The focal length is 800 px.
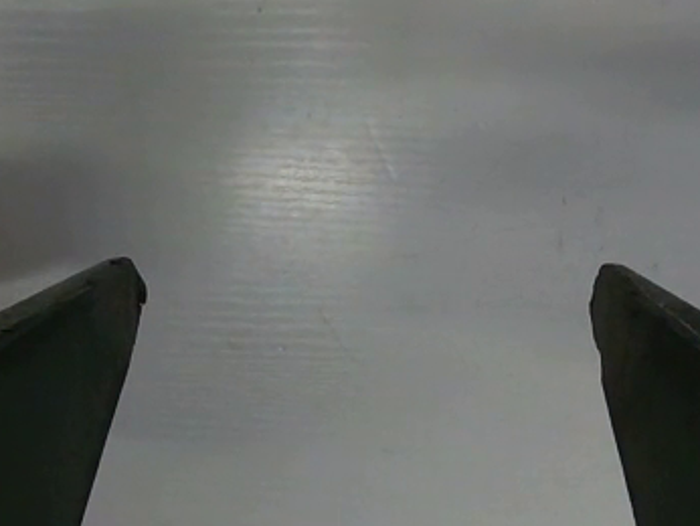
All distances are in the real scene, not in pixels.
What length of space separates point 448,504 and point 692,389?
195mm

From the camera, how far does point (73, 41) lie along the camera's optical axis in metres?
0.23

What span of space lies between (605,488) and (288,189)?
144mm

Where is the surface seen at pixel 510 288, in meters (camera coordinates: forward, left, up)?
(0.242, -0.049, -0.007)

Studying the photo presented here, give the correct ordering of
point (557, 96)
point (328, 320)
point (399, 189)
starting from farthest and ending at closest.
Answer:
1. point (328, 320)
2. point (399, 189)
3. point (557, 96)

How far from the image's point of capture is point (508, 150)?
8.82 inches

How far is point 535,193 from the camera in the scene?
0.747 feet

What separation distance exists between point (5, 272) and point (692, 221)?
0.728 feet

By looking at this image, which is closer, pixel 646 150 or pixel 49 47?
pixel 646 150

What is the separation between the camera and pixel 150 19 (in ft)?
0.75

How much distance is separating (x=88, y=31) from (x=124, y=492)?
171 millimetres

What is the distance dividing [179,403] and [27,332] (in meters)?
0.18

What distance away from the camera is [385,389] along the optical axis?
0.27 m

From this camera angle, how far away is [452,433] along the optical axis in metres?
0.27

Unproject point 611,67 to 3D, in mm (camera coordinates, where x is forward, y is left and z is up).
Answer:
(208, -71, 53)

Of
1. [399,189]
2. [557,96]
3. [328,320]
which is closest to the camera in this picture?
[557,96]

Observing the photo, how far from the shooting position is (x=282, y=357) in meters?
0.27

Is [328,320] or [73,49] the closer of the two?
[73,49]

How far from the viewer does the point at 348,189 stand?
23.9cm

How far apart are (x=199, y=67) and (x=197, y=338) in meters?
0.09

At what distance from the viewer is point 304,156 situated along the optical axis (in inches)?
9.33

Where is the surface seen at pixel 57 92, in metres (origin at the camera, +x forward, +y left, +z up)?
(0.244, 0.089, 0.053)

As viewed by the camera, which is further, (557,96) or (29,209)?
(29,209)
